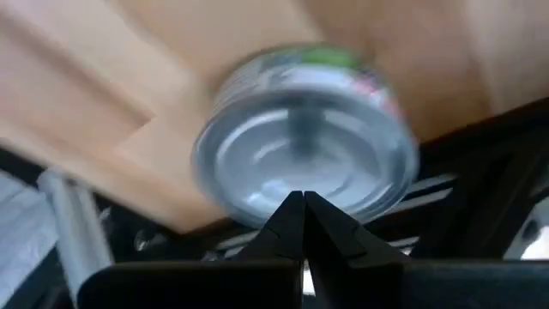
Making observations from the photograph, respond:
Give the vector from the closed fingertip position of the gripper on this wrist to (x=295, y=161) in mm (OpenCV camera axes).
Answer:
(-4, -16, 3)

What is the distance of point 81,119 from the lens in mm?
148

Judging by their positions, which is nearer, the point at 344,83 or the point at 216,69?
the point at 344,83

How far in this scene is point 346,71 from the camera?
96mm

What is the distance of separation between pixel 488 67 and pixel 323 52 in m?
0.07

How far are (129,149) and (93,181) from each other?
0.165 ft

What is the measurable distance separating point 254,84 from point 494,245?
113mm

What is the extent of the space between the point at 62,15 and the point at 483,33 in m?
0.16

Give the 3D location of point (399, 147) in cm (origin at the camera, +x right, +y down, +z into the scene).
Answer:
(4.5, -0.3, 10.5)

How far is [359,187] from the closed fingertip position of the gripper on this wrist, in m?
0.03

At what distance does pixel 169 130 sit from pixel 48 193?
0.10m

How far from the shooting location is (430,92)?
118 mm

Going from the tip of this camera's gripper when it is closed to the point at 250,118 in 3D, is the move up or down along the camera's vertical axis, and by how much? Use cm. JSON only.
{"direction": "up", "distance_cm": 3.2}

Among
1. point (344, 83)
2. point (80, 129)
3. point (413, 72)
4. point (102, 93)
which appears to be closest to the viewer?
point (344, 83)

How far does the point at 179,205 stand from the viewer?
21.0 cm

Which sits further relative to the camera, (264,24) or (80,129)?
(80,129)

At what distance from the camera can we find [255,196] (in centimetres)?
12.8

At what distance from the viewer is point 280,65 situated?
9.8 centimetres

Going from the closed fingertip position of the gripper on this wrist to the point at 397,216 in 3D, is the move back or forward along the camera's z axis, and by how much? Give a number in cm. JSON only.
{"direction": "forward", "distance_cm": 5.3}

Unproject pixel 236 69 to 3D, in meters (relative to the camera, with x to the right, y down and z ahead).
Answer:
(-0.019, -0.036, 0.118)

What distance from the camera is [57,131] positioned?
15.8 cm

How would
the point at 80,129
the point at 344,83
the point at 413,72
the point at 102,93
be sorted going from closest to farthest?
the point at 344,83
the point at 413,72
the point at 102,93
the point at 80,129

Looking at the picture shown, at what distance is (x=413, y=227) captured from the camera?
6.47 inches

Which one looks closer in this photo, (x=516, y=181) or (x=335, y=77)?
(x=335, y=77)

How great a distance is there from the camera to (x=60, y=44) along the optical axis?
0.378 feet

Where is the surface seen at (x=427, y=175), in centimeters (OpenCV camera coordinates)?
(7.5, 1.0, 14.1)

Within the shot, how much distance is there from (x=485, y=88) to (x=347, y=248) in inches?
3.94
